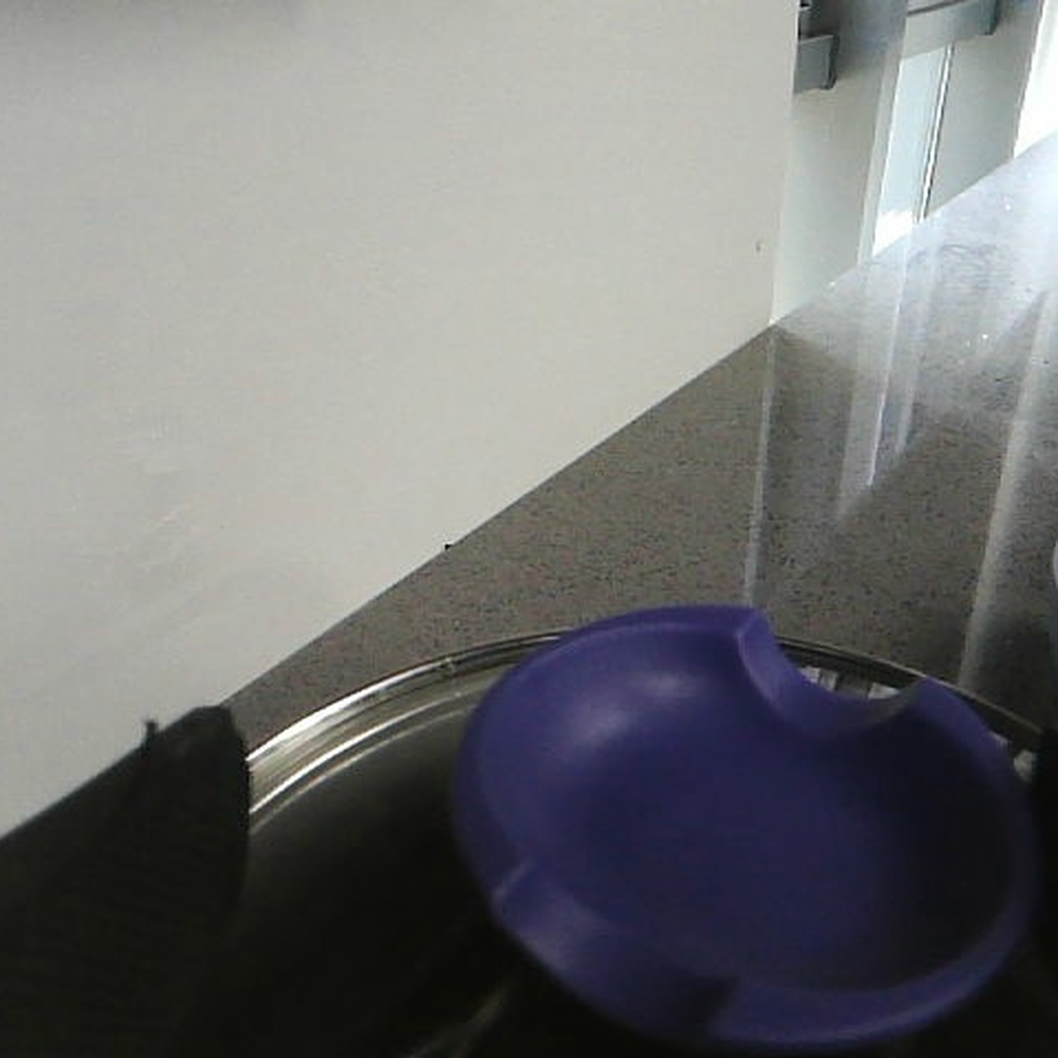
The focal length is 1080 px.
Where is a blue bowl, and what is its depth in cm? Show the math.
Position in the image: (748, 858)
Endpoints: (468, 729), (1012, 947)
Size in pixels = √((1012 − 468)² + (947 − 729)²) = 586 px
Actual size ≈ 6.3 cm
Distance from the camera = focal length × actual size / size in pixels = 1080 × 6.3 / 586 = 11.6 cm
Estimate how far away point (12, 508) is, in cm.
30.9
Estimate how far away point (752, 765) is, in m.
0.13
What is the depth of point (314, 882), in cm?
18.5
